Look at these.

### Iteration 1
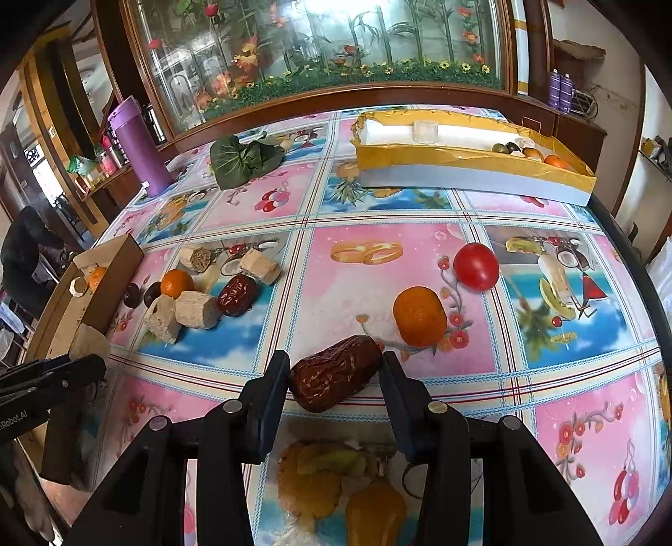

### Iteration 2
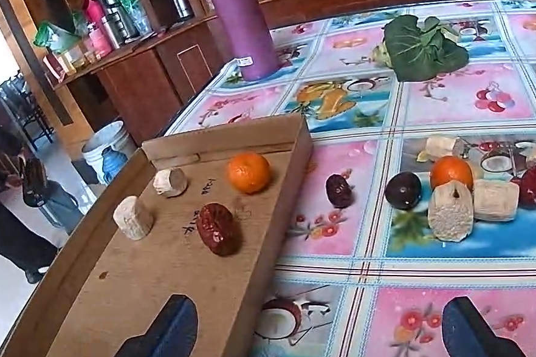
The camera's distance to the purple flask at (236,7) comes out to 46.5 centimeters.

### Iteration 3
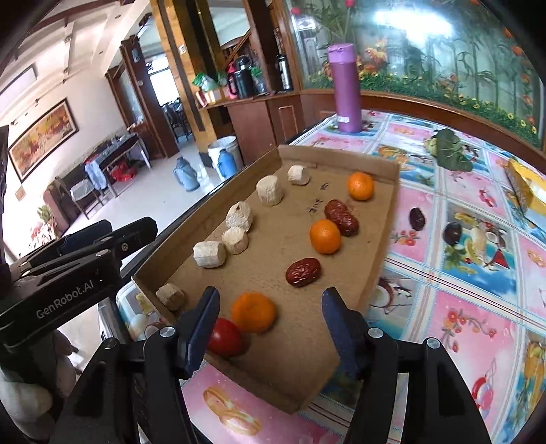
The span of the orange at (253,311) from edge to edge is 3.6 centimeters.
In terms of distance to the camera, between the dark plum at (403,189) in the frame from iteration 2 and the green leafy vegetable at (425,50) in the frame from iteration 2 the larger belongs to the green leafy vegetable.
